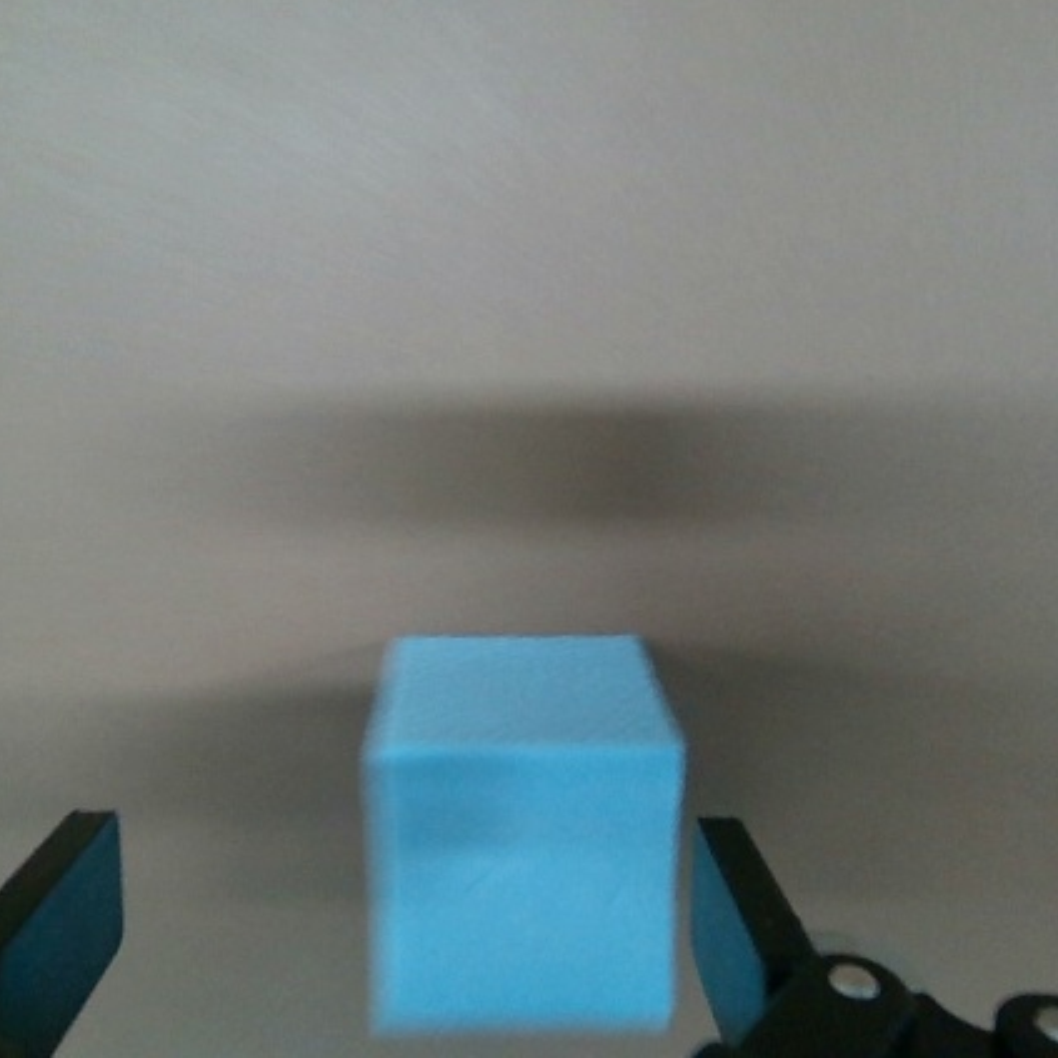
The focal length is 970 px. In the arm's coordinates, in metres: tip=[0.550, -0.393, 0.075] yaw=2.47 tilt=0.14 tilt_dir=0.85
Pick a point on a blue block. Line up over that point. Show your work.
Blue block: pixel (529, 834)
Where the gripper would land: (412, 813)
Offset right in the picture ≈ 0.020 m
Offset up in the picture ≈ -0.004 m
Picture right, in the arm's axes = (cos(yaw), sin(yaw)) = (cos(2.47), sin(2.47)) = (-0.783, 0.622)
Picture up, in the arm's axes = (-sin(yaw), cos(yaw)) = (-0.622, -0.783)
Move = offset right * picture right + offset up * picture up = 0.020 * (-0.783, 0.622) + (-0.004) * (-0.622, -0.783) = (-0.013, 0.016) m
New position = tip + move = (0.550, -0.393) + (-0.013, 0.016) = (0.537, -0.377) m
Distance to move = sqrt((-0.013)^2 + 0.016^2) = 0.021 m
Lined up before the move (within 0.02 m)? 0.021 >= 0.02, so no
